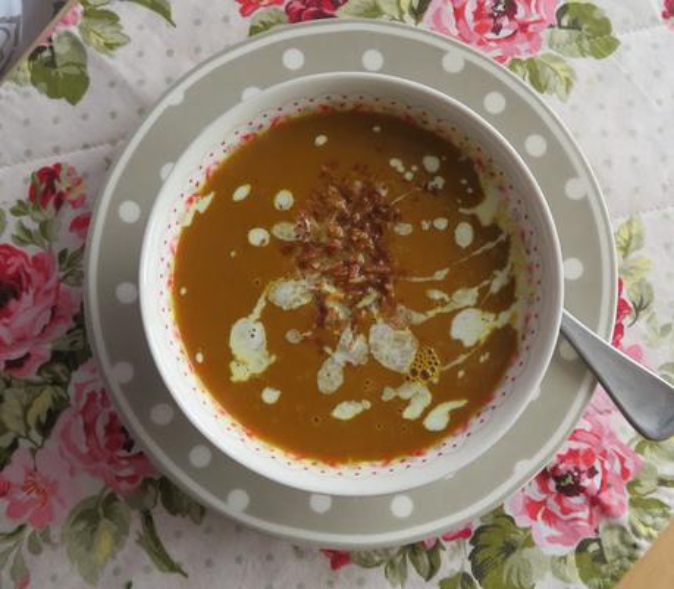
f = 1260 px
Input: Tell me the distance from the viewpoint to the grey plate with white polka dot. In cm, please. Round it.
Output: Approximately 47cm
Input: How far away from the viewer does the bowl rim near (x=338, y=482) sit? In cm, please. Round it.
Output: Approximately 45cm
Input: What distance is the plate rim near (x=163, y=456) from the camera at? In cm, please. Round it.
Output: Approximately 47cm
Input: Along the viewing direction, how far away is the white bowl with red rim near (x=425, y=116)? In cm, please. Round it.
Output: Approximately 46cm
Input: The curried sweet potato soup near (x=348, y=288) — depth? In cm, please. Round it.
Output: Approximately 47cm
